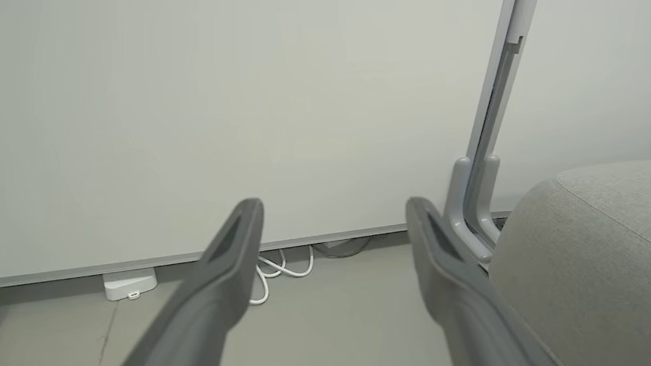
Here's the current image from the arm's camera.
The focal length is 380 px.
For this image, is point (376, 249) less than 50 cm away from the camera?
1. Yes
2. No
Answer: 2.
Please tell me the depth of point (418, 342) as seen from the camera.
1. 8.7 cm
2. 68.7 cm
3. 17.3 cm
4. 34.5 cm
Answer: 2.
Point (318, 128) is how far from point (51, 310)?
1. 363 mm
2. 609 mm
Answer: 2.
